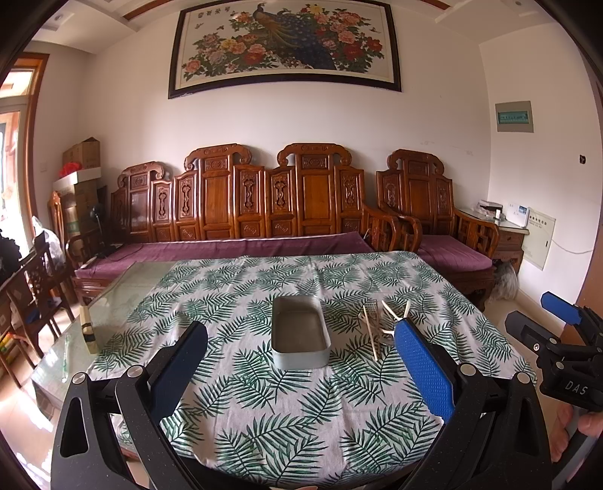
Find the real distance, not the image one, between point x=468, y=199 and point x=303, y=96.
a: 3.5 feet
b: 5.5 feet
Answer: b
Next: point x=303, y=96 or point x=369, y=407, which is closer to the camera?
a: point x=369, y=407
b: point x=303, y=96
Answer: a
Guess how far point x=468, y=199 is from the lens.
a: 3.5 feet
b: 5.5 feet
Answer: b
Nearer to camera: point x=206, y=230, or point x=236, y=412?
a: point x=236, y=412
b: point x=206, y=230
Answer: a
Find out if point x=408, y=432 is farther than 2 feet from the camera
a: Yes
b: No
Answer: b
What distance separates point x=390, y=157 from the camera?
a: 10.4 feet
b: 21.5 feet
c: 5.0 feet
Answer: c
